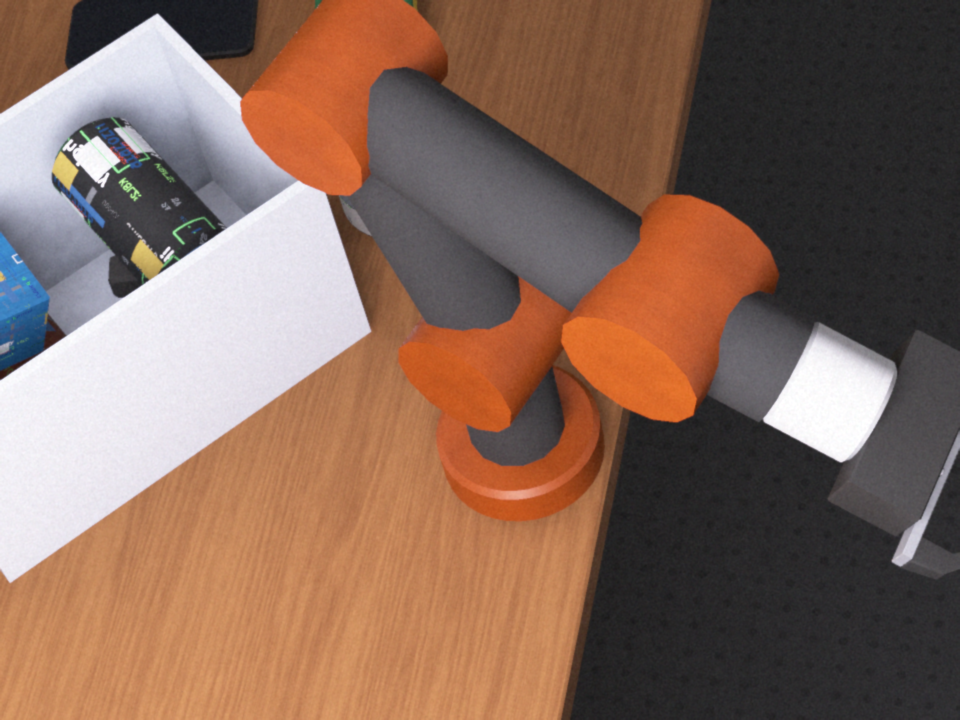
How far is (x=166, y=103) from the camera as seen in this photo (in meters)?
1.74

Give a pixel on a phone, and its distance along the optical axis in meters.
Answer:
(188, 18), 1.912 meters

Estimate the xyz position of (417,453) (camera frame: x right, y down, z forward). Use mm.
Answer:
(-42, 63, 1657)

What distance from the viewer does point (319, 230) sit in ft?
5.31

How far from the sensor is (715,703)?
87.35 inches

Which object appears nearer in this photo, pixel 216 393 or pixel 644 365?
pixel 644 365

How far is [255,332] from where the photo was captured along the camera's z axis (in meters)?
1.64

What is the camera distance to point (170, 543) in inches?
64.85

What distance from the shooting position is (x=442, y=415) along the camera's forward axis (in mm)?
1631

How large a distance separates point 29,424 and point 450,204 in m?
0.37

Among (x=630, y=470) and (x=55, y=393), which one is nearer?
(x=55, y=393)

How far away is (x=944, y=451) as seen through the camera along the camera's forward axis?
1.30 m

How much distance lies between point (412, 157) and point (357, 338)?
387 millimetres

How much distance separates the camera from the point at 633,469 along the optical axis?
2374mm

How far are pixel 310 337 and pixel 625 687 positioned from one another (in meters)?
0.69

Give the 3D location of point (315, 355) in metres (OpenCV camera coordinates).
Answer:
(-0.113, -0.003, 1.700)

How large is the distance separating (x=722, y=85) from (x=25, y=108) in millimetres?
1129

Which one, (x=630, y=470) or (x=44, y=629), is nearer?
(x=44, y=629)
